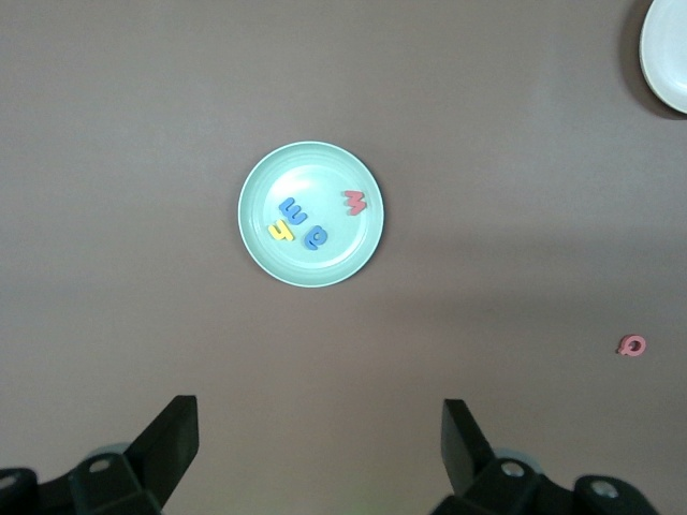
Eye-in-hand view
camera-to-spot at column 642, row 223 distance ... 24 inches
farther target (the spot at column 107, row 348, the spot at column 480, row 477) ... the spot at column 107, row 348
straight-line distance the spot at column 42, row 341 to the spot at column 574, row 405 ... 32 inches
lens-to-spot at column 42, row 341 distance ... 25 inches
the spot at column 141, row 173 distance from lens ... 23 inches
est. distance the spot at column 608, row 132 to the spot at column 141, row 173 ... 26 inches
